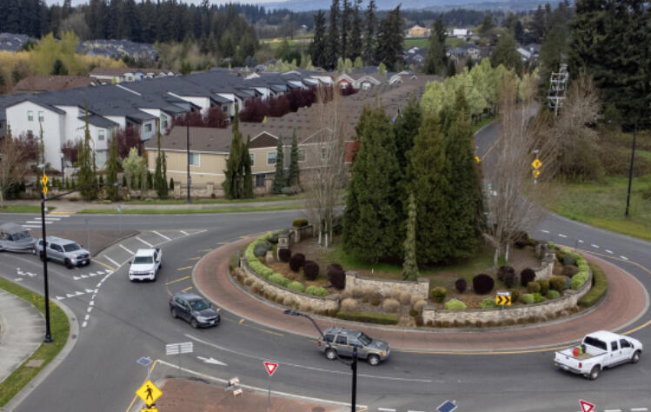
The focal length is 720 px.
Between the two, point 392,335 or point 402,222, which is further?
point 402,222

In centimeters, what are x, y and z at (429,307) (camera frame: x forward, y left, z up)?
(3629, -518, -506)

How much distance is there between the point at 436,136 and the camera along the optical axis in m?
41.6

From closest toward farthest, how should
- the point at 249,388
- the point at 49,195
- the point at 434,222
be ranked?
the point at 249,388, the point at 434,222, the point at 49,195

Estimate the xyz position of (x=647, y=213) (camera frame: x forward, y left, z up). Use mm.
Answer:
(64806, -27909, -696)

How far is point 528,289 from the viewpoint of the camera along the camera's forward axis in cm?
3919

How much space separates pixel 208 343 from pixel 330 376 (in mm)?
6678

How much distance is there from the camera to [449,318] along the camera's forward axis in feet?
119

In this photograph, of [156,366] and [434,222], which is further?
[434,222]

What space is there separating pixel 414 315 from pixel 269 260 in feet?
36.8

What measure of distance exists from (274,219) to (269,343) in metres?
26.4

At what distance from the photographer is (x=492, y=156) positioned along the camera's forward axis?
48.1 m

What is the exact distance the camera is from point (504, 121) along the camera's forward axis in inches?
1690

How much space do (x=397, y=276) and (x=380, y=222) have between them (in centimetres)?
336

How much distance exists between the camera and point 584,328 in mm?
37029

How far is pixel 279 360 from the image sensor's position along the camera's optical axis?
104 feet

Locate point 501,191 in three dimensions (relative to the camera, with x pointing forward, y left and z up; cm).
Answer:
(4284, -1017, 81)

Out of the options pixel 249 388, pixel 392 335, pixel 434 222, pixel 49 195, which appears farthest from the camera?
pixel 49 195

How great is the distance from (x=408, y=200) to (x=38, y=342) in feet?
69.4

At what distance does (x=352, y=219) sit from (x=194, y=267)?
10759mm

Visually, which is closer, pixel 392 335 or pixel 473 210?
pixel 392 335

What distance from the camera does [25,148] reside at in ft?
251

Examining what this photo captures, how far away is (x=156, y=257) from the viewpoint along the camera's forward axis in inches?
1748
